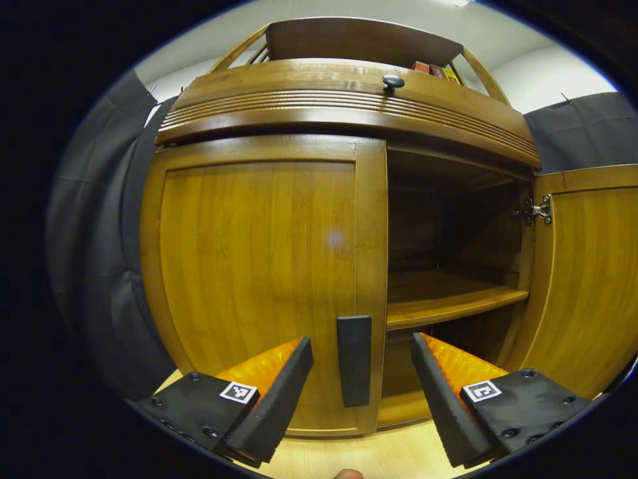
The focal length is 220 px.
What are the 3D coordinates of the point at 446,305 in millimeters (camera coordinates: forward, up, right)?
(242, -105, 173)

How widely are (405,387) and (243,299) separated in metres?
0.43

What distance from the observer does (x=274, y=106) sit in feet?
0.59

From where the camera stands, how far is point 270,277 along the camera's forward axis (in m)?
0.20

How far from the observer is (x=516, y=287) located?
0.24 meters

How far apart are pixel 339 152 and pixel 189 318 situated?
0.852ft

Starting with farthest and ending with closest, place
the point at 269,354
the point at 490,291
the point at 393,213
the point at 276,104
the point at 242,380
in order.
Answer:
the point at 393,213, the point at 490,291, the point at 276,104, the point at 269,354, the point at 242,380

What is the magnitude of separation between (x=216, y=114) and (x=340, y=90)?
0.14 m

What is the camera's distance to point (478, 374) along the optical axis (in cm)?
6.1

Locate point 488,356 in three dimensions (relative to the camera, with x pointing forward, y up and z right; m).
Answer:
(0.282, -0.294, 0.348)

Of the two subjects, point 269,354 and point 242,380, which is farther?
point 269,354

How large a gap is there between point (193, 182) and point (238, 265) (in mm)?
109

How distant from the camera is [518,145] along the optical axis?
18.6cm

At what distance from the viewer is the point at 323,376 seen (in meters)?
0.21

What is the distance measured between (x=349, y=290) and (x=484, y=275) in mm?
335

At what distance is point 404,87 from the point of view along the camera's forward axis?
7.19 inches

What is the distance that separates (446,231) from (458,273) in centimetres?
13.8

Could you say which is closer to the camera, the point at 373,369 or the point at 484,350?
the point at 373,369

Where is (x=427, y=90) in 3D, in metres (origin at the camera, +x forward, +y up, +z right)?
(0.183, 0.224, 0.126)

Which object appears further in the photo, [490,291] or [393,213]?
[393,213]

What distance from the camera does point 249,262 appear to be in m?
0.20

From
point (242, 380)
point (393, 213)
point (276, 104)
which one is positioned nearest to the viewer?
point (242, 380)

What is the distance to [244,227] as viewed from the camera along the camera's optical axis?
196 mm
